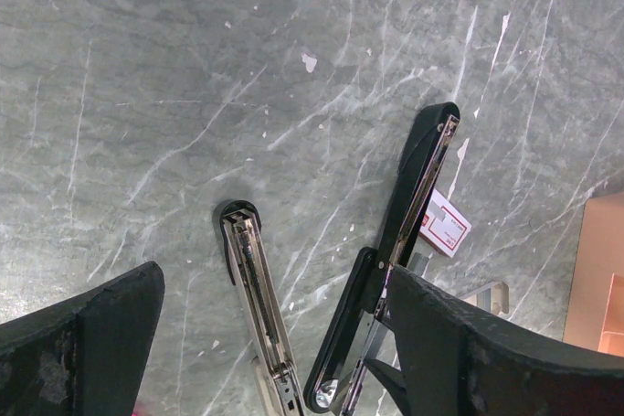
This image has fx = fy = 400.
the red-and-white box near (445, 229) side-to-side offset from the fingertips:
0.151 m to the right
